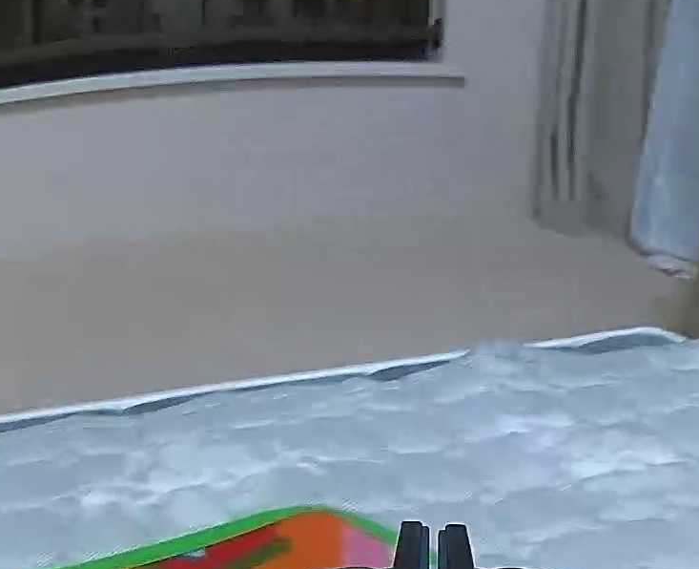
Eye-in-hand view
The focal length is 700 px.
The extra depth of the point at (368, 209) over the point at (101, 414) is 92.2cm.
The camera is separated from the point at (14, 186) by 137.0cm.
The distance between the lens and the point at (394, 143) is 156.9cm.
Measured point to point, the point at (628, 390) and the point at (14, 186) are 123.8cm apart.
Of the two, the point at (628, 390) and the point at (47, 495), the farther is the point at (628, 390).
